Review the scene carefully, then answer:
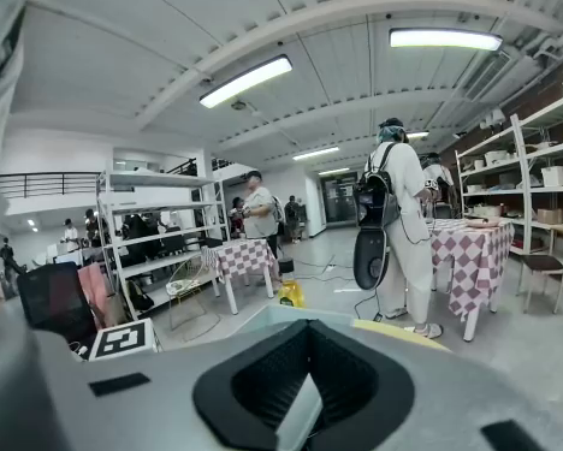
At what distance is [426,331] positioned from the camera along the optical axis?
97.9 cm

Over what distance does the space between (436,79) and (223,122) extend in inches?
154.64

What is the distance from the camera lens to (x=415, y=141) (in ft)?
14.302

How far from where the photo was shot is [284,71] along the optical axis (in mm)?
1650

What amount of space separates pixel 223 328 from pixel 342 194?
5133mm

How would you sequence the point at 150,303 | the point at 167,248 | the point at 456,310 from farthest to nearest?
the point at 167,248 > the point at 150,303 > the point at 456,310

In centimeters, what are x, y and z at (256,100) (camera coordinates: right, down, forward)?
(-46.9, -210.1, 274.9)

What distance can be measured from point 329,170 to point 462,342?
5.579m

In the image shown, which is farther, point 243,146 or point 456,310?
point 243,146

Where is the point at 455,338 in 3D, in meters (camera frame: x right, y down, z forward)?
(1.232, 0.836, 0.813)

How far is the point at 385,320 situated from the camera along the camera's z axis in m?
1.333

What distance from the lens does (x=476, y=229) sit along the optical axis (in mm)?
781

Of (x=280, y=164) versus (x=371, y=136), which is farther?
(x=280, y=164)

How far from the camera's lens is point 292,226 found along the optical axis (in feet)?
18.138

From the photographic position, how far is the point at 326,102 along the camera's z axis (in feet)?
9.736

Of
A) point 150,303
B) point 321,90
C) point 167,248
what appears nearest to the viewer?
point 150,303

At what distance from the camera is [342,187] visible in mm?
5598

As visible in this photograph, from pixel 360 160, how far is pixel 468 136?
3251mm

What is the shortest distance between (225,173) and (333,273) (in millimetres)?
5004

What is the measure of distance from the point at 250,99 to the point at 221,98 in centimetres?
87.6

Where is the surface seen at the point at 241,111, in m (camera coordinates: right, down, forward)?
(-0.780, -2.067, 3.019)

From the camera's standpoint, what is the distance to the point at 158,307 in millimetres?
2402
